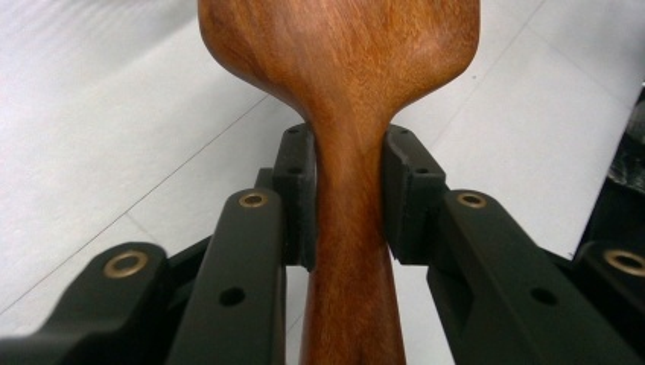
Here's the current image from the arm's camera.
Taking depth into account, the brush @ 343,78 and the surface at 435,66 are 0.033 metres apart.
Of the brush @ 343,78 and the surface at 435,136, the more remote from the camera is the surface at 435,136.
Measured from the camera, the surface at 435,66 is 0.106 metres away.
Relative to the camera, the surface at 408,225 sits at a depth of 0.085 metres.
